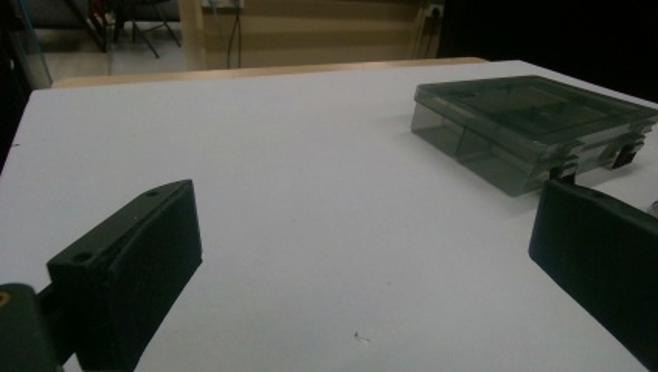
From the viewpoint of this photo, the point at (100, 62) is 244 centimeters away.
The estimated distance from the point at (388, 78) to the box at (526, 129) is 27 centimeters.
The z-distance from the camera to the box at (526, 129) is 26 centimeters.
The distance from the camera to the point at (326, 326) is 16 centimeters.
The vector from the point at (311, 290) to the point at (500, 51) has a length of 140 centimeters.
